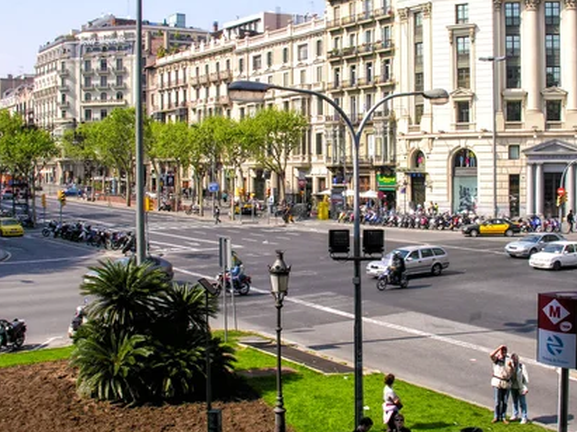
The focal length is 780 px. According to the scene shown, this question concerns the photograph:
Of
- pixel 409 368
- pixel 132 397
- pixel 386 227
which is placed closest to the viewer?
pixel 132 397

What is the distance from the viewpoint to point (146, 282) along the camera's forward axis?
54.2 ft

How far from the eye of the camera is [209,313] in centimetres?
1678

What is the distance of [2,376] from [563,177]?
169ft

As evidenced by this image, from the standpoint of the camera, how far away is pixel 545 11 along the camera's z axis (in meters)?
65.5

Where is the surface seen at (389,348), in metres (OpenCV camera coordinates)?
(2.88, 3.78, 22.14)

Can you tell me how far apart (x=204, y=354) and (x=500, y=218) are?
162ft

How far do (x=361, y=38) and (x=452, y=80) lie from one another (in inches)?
553

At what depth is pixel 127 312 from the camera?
1625 centimetres

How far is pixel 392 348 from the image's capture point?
2213 centimetres

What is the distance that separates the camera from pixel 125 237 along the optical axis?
48634 mm

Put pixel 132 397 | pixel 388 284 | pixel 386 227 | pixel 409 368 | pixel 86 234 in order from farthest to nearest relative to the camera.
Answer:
pixel 386 227 → pixel 86 234 → pixel 388 284 → pixel 409 368 → pixel 132 397

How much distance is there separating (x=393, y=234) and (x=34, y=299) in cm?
3214

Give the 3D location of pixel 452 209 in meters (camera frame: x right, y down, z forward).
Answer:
(14.53, -0.56, 68.41)

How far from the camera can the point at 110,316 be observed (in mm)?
16215

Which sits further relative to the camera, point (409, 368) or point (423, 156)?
point (423, 156)

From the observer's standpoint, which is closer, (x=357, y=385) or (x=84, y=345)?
(x=357, y=385)

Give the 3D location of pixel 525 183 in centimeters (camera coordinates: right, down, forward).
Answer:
(2030, -282, 6578)

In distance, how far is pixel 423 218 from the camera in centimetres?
6344

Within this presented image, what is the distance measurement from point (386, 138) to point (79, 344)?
60.7 metres

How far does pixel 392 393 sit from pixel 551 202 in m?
56.1

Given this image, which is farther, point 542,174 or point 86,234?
point 542,174

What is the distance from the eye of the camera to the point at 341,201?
74.5 metres
